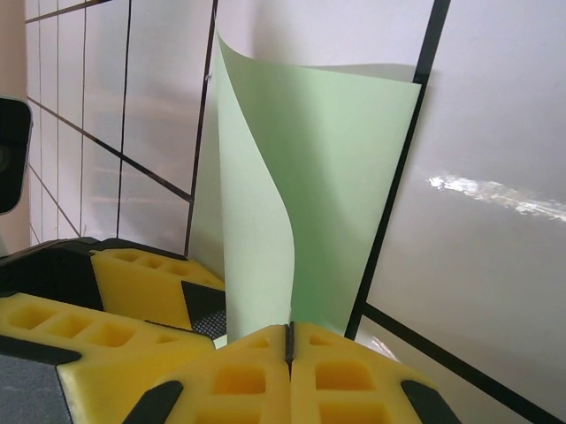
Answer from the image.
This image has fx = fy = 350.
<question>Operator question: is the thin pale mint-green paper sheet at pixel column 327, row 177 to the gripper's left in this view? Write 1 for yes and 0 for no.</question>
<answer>0</answer>
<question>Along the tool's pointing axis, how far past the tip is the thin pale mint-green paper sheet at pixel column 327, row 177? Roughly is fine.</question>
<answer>~3 cm</answer>
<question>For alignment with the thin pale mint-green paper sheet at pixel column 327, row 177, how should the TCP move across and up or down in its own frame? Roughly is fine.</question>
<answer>right by 1 cm, then up by 4 cm</answer>
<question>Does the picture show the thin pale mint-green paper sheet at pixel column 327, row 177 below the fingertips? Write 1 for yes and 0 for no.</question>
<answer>0</answer>
